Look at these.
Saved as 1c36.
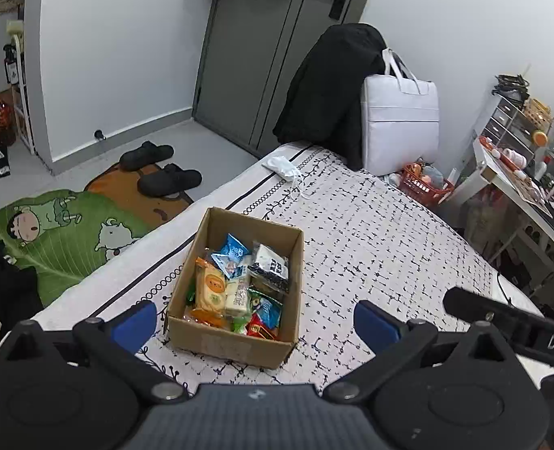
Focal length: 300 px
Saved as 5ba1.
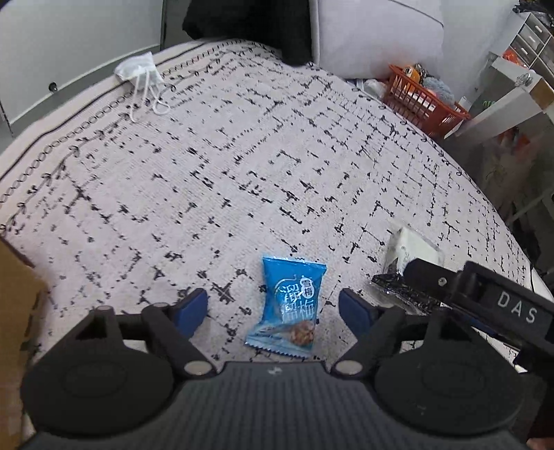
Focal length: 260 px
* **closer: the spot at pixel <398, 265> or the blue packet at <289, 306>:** the blue packet at <289, 306>
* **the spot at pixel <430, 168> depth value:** 30 centimetres
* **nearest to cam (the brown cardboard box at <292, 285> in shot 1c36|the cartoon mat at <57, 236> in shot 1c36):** the brown cardboard box
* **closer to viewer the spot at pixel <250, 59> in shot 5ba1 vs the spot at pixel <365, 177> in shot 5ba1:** the spot at pixel <365, 177> in shot 5ba1
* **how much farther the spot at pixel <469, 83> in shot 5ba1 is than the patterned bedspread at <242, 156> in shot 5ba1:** 25 centimetres
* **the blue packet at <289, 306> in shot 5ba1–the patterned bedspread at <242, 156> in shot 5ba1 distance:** 14 centimetres
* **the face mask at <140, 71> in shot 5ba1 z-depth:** 22 centimetres
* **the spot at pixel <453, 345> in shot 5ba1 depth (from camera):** 6 centimetres
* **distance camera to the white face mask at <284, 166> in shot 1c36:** 70 centimetres
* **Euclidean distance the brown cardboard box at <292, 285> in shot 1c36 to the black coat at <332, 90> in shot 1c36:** 56 centimetres
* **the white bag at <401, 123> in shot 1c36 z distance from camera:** 80 centimetres
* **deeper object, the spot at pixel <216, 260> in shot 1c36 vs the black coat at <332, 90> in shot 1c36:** the black coat at <332, 90> in shot 1c36
